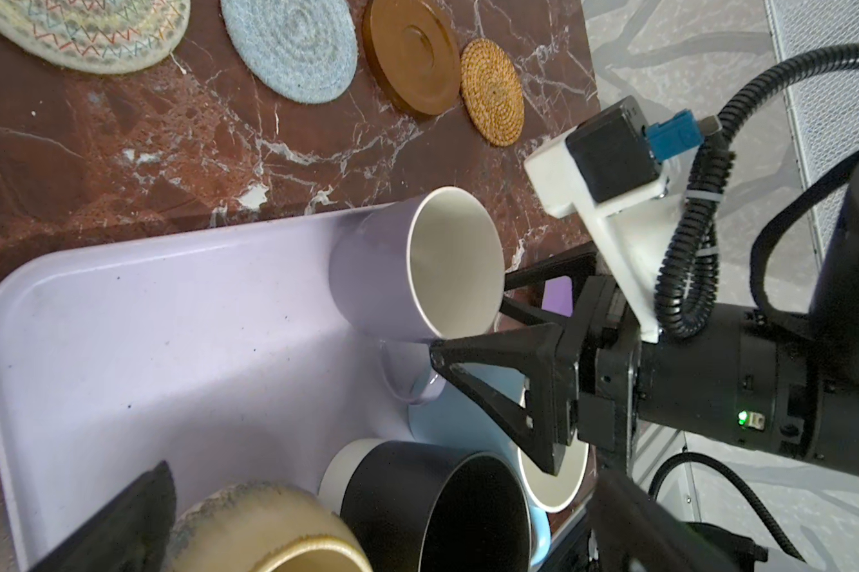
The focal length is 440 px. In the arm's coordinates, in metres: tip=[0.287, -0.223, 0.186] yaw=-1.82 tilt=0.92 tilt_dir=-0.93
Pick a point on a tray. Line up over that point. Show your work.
Tray: pixel (179, 349)
Where the gripper would land: (161, 410)
Error right in the picture ~ 0.006 m
Error up in the picture ~ 0.028 m
Picture right, in the arm's axes = (cos(yaw), sin(yaw)) = (cos(-1.82), sin(-1.82)) = (-0.247, -0.969)
Picture up, in the arm's axes = (-sin(yaw), cos(yaw)) = (0.969, -0.247)
Move = error right * picture right + error up * picture up = 0.006 * (-0.247, -0.969) + 0.028 * (0.969, -0.247) = (0.026, -0.013) m
New position = tip + move = (0.287, -0.223) + (0.026, -0.013) = (0.313, -0.236) m
Length of the move = sqrt(0.026**2 + (-0.013)**2) = 0.029 m
Lined up before moving (within 0.02 m)? 0.029 >= 0.02, so no
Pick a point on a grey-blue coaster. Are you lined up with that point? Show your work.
Grey-blue coaster: pixel (282, 3)
Where the gripper would land: (161, 410)
Error right in the picture ~ 0.052 m
Error up in the picture ~ 0.245 m
Picture right, in the arm's axes = (cos(yaw), sin(yaw)) = (cos(-1.82), sin(-1.82)) = (-0.247, -0.969)
Picture up, in the arm's axes = (-sin(yaw), cos(yaw)) = (0.969, -0.247)
Move = error right * picture right + error up * picture up = 0.052 * (-0.247, -0.969) + 0.245 * (0.969, -0.247) = (0.225, -0.111) m
New position = tip + move = (0.287, -0.223) + (0.225, -0.111) = (0.512, -0.334) m
Length of the move = sqrt(0.225**2 + (-0.111)**2) = 0.251 m
Lined up (within 0.02 m)? 0.251 >= 0.02, so no
